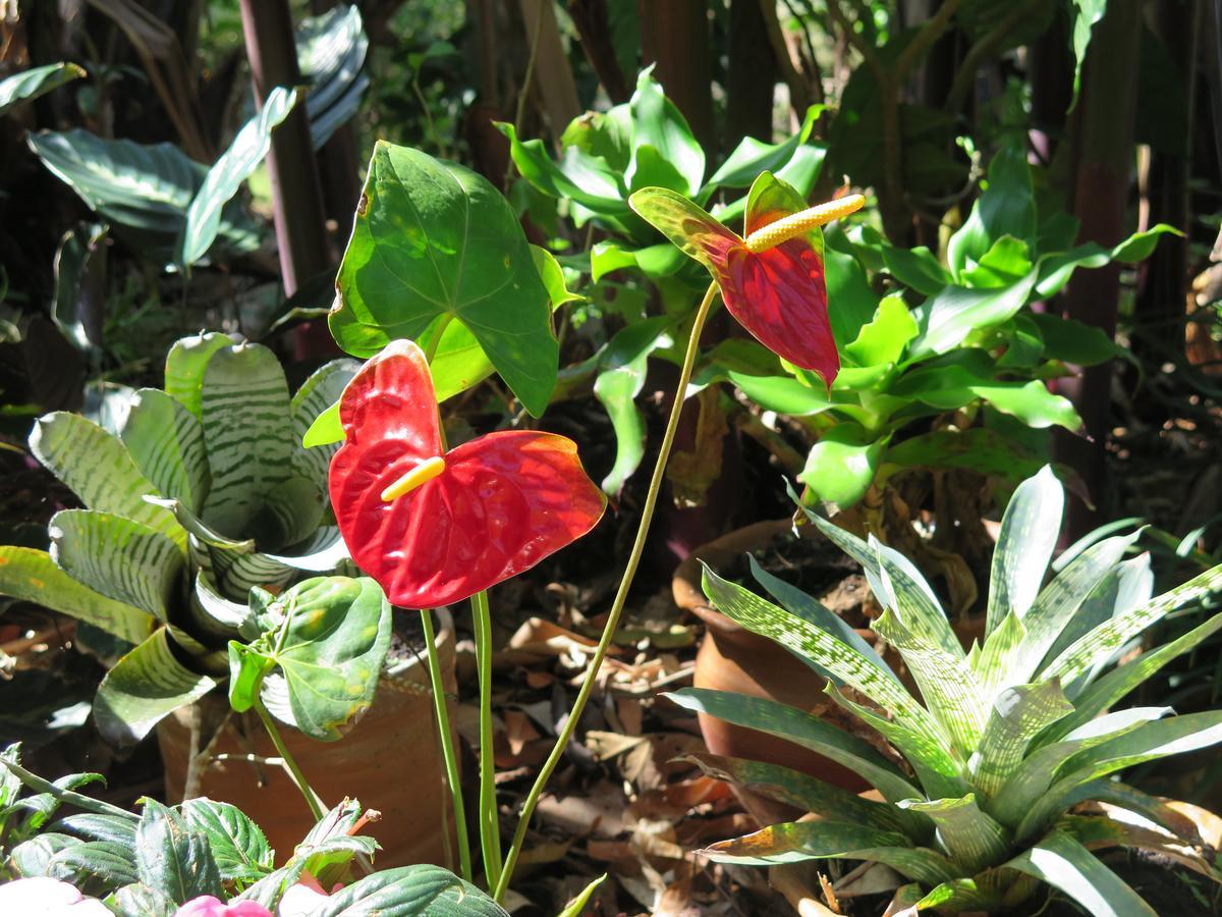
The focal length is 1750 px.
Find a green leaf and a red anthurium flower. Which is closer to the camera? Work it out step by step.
Green leaf: at (444, 269), depth ≈ 105.1 cm
Red anthurium flower: at (447, 490), depth ≈ 95.3 cm
Compare the depths: 95.3 < 105.1
Answer: red anthurium flower
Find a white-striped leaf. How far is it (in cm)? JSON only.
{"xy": [800, 735], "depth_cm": 119.3}
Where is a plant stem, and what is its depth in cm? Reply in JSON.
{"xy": [619, 599], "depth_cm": 104.4}
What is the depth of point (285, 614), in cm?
110.9
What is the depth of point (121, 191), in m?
1.676
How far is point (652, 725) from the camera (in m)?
1.688
